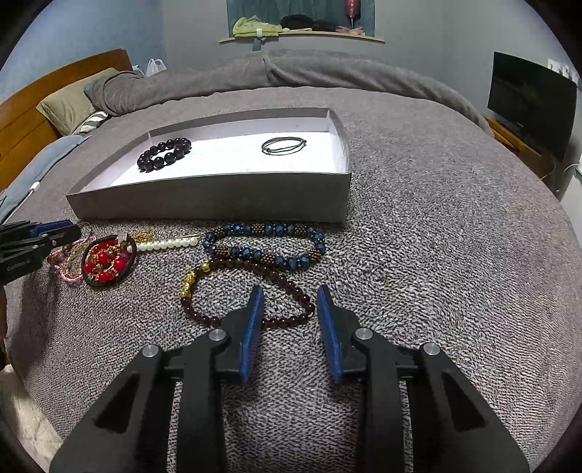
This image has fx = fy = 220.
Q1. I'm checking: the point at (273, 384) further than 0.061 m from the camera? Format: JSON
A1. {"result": true}

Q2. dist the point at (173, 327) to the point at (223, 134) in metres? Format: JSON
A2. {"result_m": 0.268}

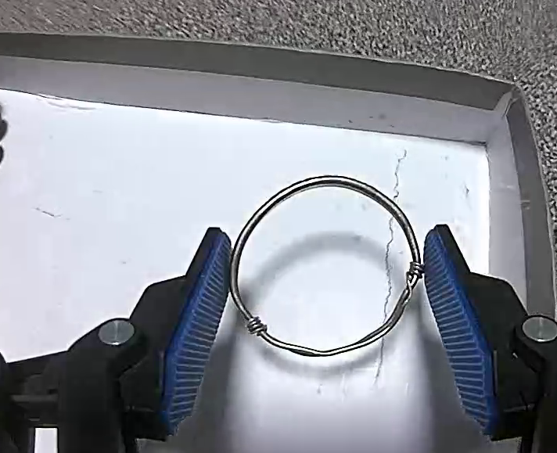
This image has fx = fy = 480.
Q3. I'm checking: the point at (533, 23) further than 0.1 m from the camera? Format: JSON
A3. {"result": true}

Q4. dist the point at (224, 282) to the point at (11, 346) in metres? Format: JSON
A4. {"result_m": 0.097}

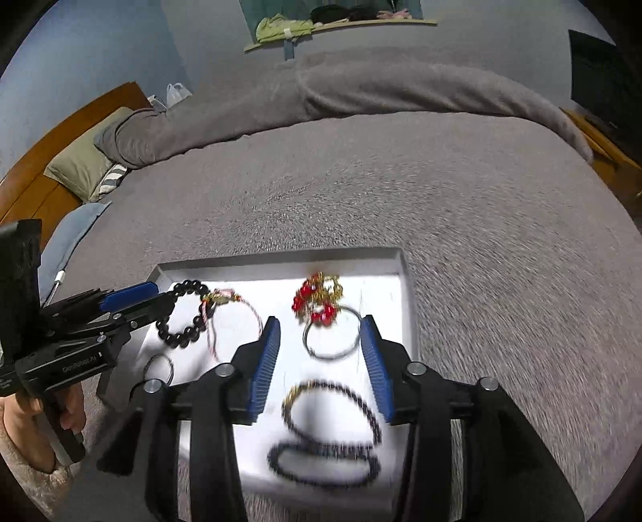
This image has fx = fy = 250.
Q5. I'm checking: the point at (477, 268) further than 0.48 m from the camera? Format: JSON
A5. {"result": false}

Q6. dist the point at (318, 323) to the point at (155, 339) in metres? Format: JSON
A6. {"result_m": 0.198}

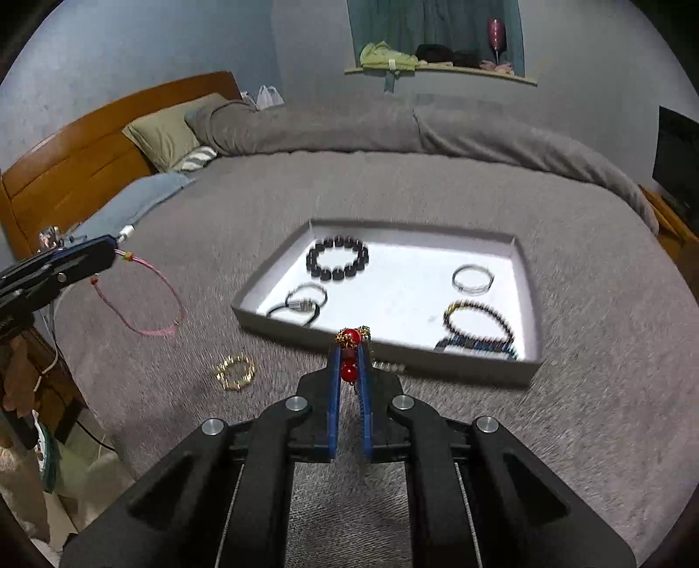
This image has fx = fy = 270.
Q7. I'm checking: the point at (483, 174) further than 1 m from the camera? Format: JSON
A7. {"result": false}

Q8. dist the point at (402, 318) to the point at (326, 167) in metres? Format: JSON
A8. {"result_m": 0.561}

